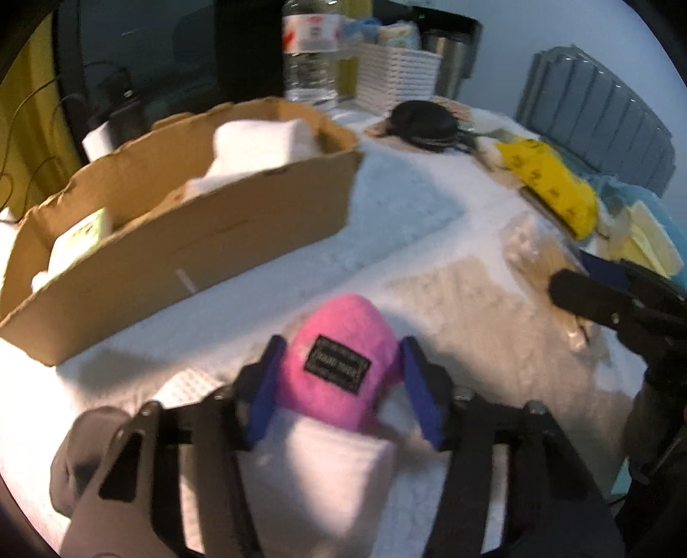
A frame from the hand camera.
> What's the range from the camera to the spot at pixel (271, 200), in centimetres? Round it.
Approx. 12 cm
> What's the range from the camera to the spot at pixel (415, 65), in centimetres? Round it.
Approx. 27 cm
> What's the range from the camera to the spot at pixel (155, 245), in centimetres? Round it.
Approx. 10 cm
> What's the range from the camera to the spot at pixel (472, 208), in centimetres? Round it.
Approx. 21 cm
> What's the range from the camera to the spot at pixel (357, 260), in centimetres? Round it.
Approx. 17 cm
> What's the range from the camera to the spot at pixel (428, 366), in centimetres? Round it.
Approx. 9 cm
